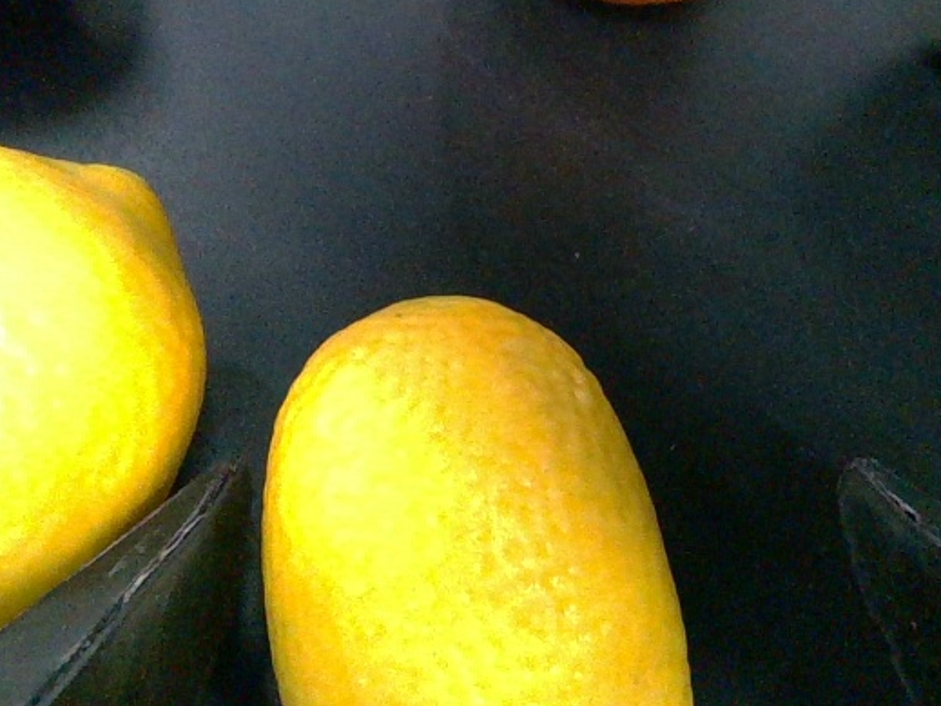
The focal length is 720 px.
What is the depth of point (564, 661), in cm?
7.3
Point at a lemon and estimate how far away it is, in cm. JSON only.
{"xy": [472, 530], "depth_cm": 7.6}
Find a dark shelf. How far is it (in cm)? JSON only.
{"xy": [624, 187], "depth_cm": 16.0}
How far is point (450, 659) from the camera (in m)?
0.072
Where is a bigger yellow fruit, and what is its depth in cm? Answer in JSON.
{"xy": [8, 405], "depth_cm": 7.3}
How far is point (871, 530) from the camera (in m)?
0.093
